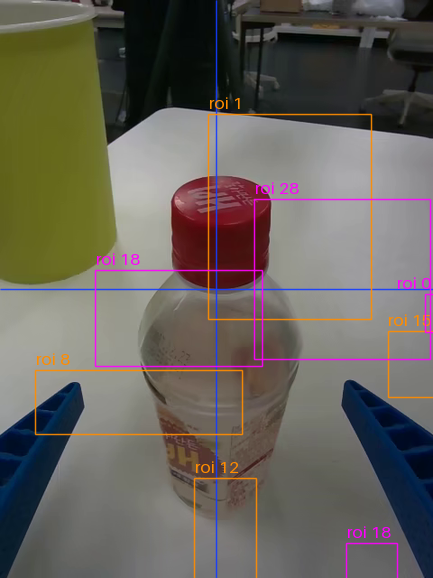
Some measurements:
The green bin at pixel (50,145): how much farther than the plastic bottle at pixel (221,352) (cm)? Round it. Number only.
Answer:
18
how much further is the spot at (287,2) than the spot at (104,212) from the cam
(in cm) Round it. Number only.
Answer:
180
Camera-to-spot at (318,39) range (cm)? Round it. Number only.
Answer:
534
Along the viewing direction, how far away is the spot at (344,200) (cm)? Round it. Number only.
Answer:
53
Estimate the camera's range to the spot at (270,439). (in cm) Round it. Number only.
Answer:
18
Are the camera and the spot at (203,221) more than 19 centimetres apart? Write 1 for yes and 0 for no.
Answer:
0
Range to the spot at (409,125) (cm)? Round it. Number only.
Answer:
287
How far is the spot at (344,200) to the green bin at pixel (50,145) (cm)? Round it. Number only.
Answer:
40
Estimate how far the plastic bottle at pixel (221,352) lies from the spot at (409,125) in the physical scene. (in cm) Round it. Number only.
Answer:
345
